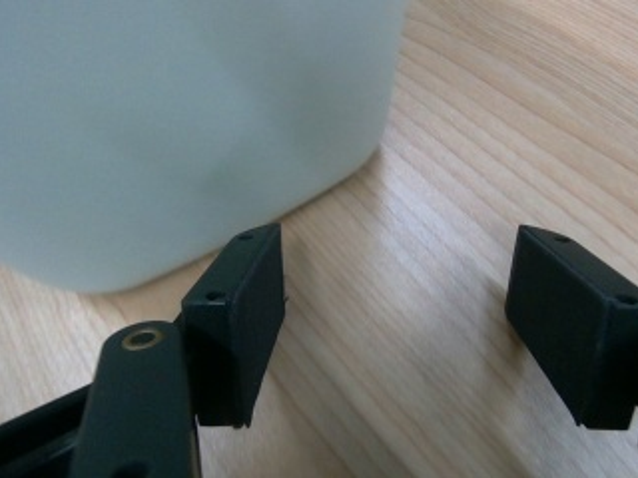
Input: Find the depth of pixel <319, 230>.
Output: The camera is 12.0 cm from pixel <319, 230>.
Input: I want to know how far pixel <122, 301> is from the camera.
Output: It's 11.5 cm away.
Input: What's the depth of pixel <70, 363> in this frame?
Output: I'd estimate 10.9 cm.
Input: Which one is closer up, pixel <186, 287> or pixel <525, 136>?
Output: Looks like pixel <186, 287>.
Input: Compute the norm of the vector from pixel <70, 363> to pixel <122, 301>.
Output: approx 1.8 cm
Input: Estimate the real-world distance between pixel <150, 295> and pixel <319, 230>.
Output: Around 4.6 cm.
